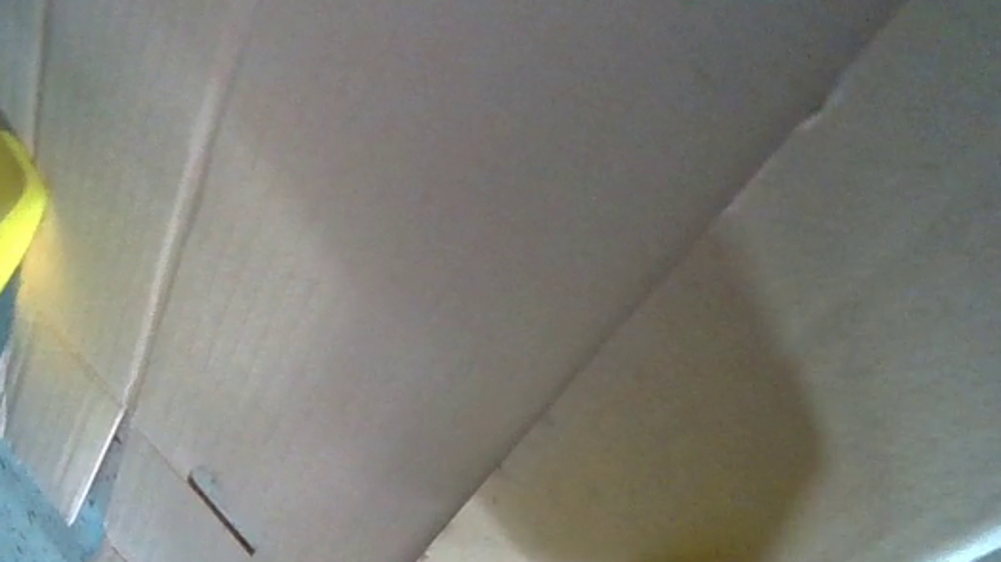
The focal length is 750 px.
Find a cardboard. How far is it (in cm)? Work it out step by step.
Location: (831, 413)
Endpoints: (661, 287), (969, 559)
Size in pixels = sqrt((969 - 661)^2 + (559 - 287)^2) = 411 px
Physical size ≈ 3.8 cm
Depth = focal length * physical size / size in pixels = 750 * 3.8 / 411 = 6.9 cm
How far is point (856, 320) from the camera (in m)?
0.07
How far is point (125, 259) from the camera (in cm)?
13.2
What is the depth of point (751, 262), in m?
0.07
